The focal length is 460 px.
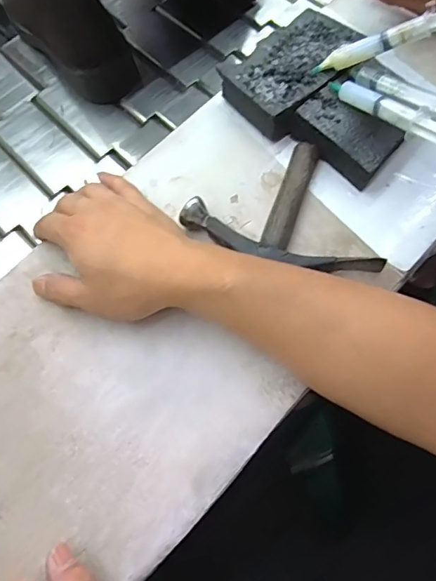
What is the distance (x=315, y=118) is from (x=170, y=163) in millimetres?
138

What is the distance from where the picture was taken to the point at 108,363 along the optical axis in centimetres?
37.6

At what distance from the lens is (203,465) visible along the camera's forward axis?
34.7 centimetres

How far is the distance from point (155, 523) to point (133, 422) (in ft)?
0.234

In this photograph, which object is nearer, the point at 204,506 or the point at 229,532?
the point at 204,506

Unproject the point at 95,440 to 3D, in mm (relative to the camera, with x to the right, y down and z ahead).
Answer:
(-92, 113, 362)

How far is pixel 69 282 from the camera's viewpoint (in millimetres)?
366

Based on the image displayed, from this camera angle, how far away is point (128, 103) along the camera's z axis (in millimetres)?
534

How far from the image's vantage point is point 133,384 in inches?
14.51

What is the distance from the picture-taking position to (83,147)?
0.517 metres

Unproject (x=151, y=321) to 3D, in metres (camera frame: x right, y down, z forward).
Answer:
(-0.053, 0.024, 0.377)

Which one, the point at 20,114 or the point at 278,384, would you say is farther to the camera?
the point at 20,114

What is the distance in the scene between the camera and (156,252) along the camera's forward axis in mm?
334

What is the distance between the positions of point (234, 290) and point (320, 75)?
0.765ft

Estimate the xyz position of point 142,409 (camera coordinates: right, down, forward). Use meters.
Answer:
(-0.057, 0.091, 0.363)

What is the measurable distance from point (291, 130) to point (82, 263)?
226 millimetres

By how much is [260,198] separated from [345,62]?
0.467 ft

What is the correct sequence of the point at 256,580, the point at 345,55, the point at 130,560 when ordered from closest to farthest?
the point at 130,560, the point at 345,55, the point at 256,580

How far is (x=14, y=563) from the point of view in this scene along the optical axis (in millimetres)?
333

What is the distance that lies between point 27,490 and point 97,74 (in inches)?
16.20

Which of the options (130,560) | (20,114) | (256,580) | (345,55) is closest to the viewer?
(130,560)

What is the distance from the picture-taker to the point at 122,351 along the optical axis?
37.6 centimetres

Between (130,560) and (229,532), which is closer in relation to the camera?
(130,560)
